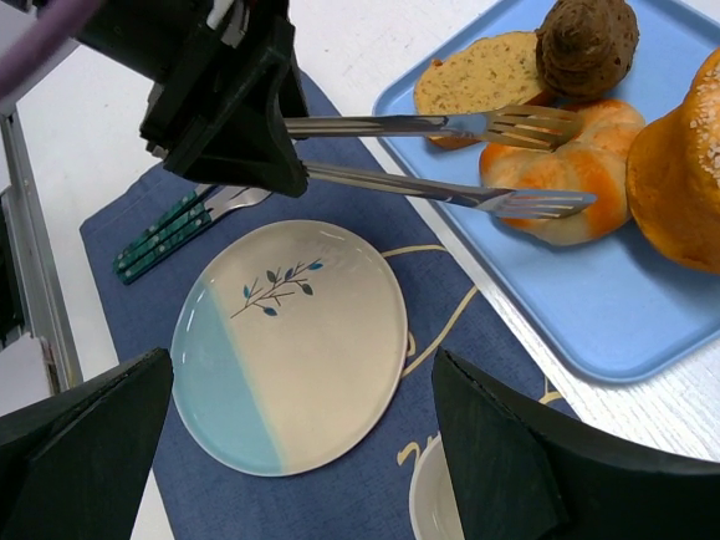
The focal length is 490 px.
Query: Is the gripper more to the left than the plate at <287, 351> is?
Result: nope
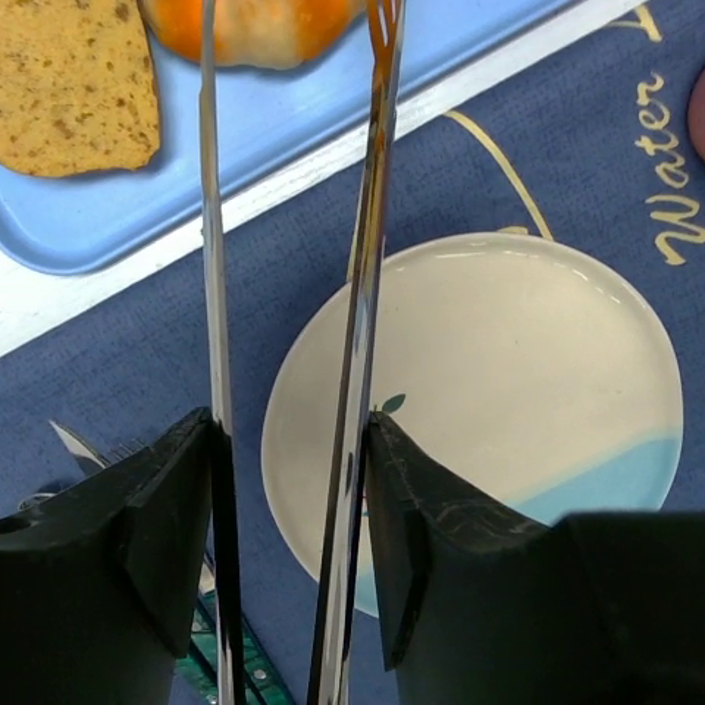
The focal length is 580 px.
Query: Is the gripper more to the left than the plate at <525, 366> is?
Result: yep
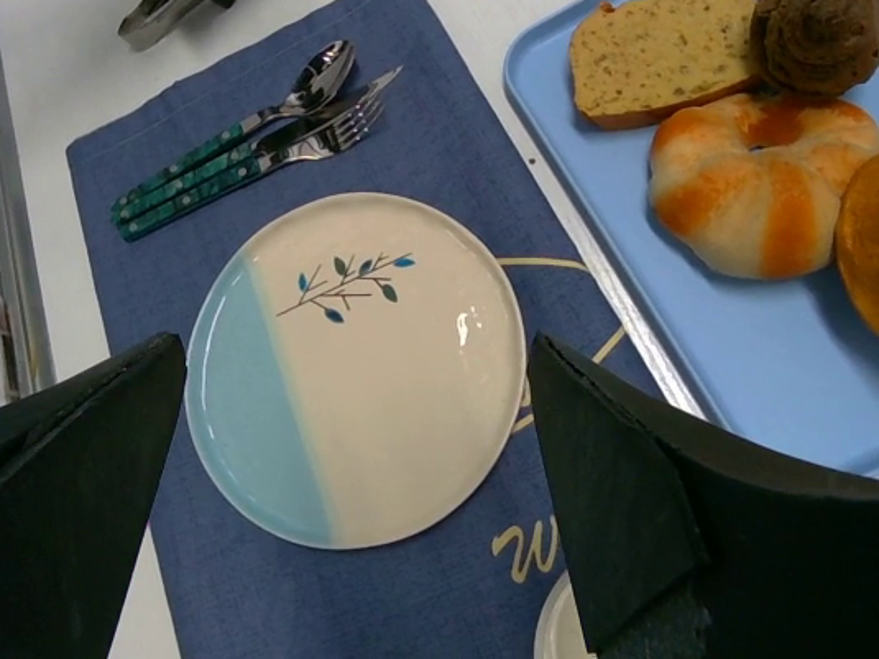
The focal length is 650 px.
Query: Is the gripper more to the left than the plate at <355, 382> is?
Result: nope
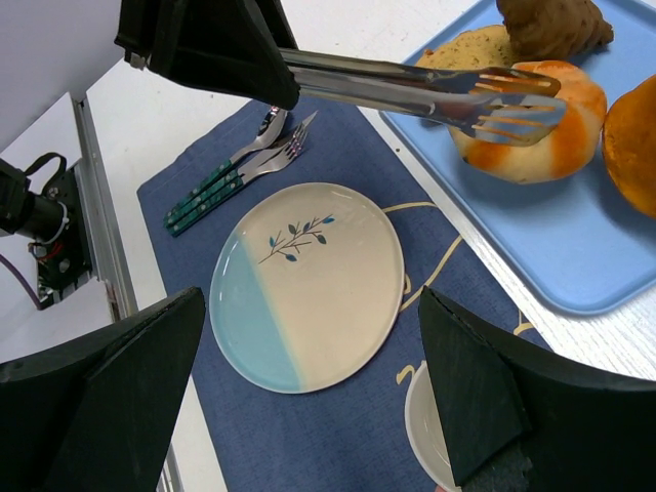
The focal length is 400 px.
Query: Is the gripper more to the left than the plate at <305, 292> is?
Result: nope
